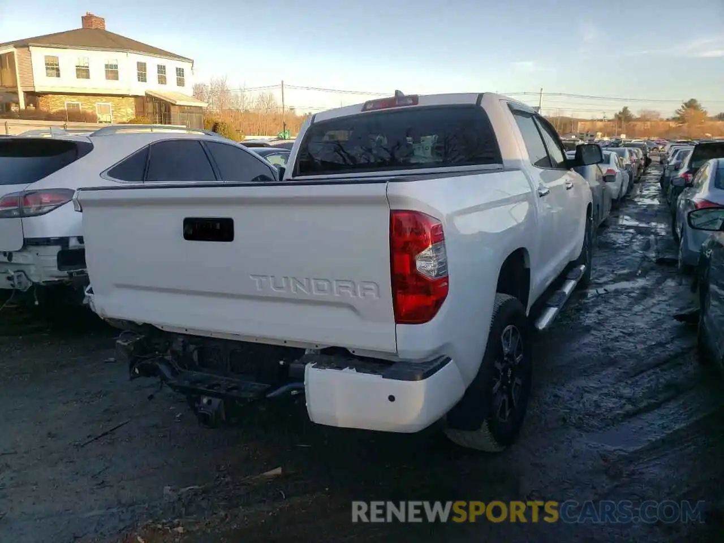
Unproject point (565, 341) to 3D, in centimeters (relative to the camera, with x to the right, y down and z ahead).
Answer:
(190, 66, 572)

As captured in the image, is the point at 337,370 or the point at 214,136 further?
the point at 214,136

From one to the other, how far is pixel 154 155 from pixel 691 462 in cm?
533

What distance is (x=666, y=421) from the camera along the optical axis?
405 cm

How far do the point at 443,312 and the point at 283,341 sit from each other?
823 millimetres

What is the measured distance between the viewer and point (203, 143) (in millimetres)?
6816

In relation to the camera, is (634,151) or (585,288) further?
(634,151)

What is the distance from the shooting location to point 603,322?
20.7 ft

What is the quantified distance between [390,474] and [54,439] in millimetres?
2202

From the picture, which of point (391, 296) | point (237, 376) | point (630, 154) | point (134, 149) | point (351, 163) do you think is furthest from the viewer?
point (630, 154)

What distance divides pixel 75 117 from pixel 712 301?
42.7 m

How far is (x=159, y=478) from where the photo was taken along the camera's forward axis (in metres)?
3.46

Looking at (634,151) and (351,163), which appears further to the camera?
(634,151)

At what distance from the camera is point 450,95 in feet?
15.3

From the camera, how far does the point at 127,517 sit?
310 cm

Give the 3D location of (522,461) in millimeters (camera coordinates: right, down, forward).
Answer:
(936, 1103, 3553)

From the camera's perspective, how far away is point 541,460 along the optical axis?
356 cm

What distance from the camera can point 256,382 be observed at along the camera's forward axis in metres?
3.18

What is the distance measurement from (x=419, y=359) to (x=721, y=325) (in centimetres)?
245

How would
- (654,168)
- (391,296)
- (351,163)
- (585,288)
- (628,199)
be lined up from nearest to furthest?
(391,296) → (351,163) → (585,288) → (628,199) → (654,168)

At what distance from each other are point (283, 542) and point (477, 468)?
1.21 metres

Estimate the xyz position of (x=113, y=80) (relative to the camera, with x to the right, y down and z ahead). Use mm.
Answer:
(-16681, -12839, 41094)

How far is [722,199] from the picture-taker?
6887 mm
